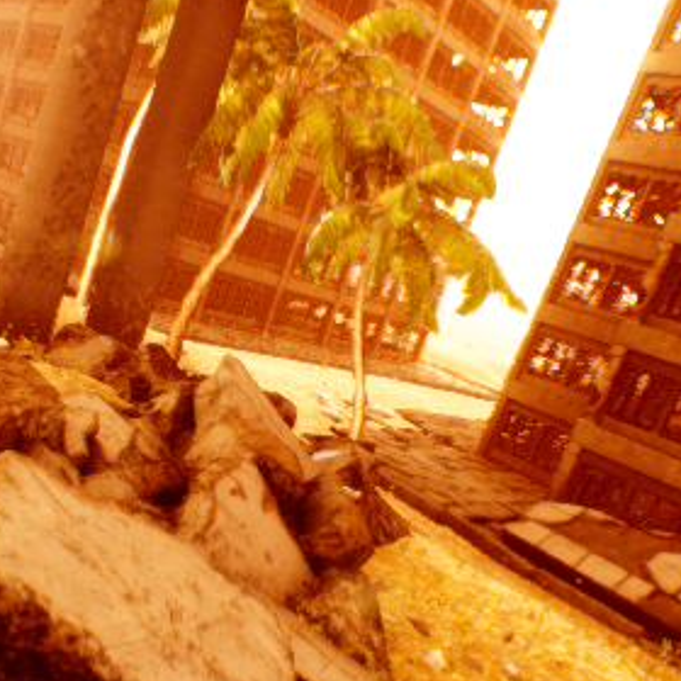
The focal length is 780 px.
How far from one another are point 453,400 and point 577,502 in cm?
2063

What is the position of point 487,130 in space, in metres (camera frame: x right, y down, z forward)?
(8.49, -12.61, 50.77)

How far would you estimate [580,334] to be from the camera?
96.0ft

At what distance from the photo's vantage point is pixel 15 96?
42385 mm

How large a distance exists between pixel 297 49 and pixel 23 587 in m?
18.8

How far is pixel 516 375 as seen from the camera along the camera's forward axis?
30.4 m

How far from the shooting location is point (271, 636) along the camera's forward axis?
620 centimetres

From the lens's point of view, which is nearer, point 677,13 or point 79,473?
point 79,473

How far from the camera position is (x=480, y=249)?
20348 millimetres

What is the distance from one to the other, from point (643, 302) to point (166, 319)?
19718mm

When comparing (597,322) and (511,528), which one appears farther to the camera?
(597,322)

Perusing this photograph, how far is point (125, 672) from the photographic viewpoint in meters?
4.48

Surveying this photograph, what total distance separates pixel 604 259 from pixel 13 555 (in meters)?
27.4

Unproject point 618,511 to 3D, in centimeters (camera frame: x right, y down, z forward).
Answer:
(747, 484, 2267)

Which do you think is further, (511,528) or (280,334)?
(280,334)

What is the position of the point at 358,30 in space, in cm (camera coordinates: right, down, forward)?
(27, -762, 2032)

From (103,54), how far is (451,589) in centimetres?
1403

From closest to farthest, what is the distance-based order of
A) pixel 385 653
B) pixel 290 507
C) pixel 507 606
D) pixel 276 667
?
pixel 276 667 → pixel 385 653 → pixel 290 507 → pixel 507 606

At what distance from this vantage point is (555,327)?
98.0 ft

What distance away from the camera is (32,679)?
4.50 meters

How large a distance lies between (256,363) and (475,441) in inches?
385

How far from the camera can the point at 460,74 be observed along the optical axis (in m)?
50.7

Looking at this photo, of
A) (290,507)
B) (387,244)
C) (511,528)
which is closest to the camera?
(290,507)
